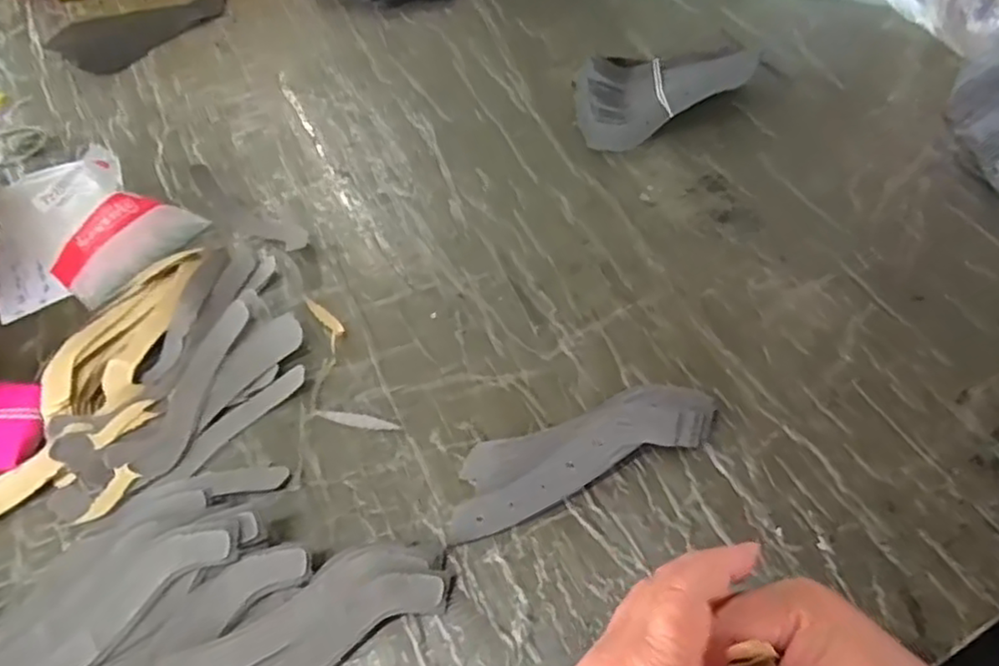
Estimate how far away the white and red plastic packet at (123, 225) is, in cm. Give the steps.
Opposite edges: (85, 306), (208, 220)
Physical size ≈ 13.4 cm
Size in the image = sqrt((208 - 85)^2 + (306 - 220)^2) = 150 px
Focal length ≈ 670 px
Distance = focal length * physical size / size in the image = 670 * 13.4 / 150 = 59.9 cm
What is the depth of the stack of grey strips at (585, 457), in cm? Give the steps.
Opposite edges: (450, 519), (716, 404)
Physical size ≈ 19.8 cm
Size in the image = sqrt((716 - 450)^2 + (519 - 404)^2) = 290 px
Distance = focal length * physical size / size in the image = 670 * 19.8 / 290 = 45.7 cm
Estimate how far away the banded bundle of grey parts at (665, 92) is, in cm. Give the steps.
Opposite edges: (573, 87), (754, 74)
Physical size ≈ 17.7 cm
Size in the image = sqrt((754 - 573)^2 + (87 - 74)^2) = 181 px
Distance = focal length * physical size / size in the image = 670 * 17.7 / 181 = 65.5 cm
